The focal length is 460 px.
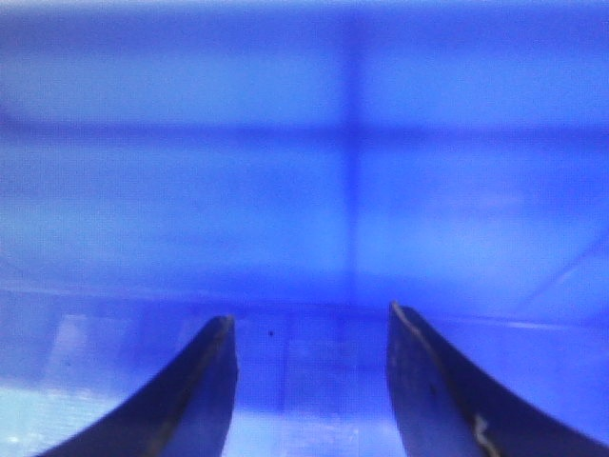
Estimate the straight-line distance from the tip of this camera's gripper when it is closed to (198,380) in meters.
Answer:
0.030

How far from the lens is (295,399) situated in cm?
17.5

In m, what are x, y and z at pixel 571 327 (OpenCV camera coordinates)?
(0.099, 0.041, 0.177)

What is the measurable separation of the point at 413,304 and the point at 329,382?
1.71 inches

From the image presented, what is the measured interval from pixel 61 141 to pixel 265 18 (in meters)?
0.063

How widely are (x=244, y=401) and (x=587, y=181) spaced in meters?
0.135

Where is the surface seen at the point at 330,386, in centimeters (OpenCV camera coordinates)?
(0.8, 6.3, 17.6)

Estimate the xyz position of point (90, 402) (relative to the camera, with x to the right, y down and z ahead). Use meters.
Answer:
(-0.083, 0.070, 0.180)

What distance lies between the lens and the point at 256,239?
0.146 metres

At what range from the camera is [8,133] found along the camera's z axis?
0.365 ft

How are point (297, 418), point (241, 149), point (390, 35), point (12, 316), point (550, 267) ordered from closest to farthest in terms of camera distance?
point (390, 35), point (241, 149), point (550, 267), point (297, 418), point (12, 316)

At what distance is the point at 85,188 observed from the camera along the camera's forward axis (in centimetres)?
13.0

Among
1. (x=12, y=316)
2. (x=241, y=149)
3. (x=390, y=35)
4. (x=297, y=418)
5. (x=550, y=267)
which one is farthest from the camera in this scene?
(x=12, y=316)

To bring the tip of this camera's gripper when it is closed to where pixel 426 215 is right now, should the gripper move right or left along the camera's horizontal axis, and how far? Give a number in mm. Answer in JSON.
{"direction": "right", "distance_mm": 31}

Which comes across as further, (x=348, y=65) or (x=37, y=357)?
(x=37, y=357)

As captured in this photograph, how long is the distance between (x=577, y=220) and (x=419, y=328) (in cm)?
5.2

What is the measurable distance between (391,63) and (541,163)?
44 millimetres

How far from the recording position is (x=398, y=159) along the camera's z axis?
106 mm

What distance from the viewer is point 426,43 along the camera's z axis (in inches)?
3.17

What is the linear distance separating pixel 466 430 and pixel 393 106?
0.061 meters

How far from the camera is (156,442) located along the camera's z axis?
0.077 m

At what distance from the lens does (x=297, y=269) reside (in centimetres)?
16.2

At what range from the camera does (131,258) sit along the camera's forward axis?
166mm

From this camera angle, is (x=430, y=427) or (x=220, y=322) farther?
(x=220, y=322)

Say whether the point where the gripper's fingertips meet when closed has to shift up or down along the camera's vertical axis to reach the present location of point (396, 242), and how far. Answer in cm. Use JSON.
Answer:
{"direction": "up", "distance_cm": 2.5}

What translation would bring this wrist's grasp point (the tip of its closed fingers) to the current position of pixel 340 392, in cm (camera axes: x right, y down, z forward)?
(1.1, 3.3, 5.8)

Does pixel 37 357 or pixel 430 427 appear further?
pixel 37 357
